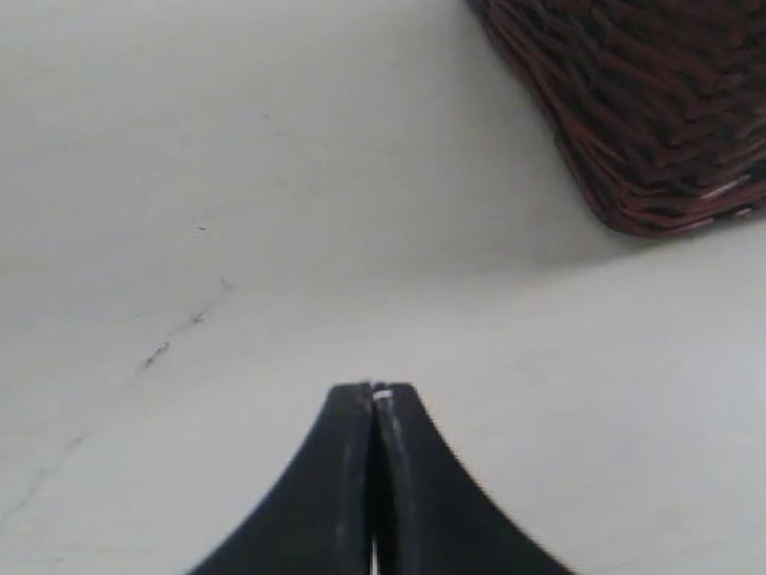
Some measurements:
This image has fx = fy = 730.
Does the basket at (668, 52) lie on the left-hand or right-hand side of the gripper?
Options: right | left
Answer: right
How far forward must the end effector still travel before its fingertips draw even with the basket at (668, 52)?
Options: 12.2 centimetres | 20.7 centimetres | 4.3 centimetres | 7.2 centimetres
Answer: 20.7 centimetres
vertical offset of the basket at (668, 52) from the tool axis in the end effector's frame?
Options: down by 3.9 centimetres | up by 3.9 centimetres
Answer: up by 3.9 centimetres
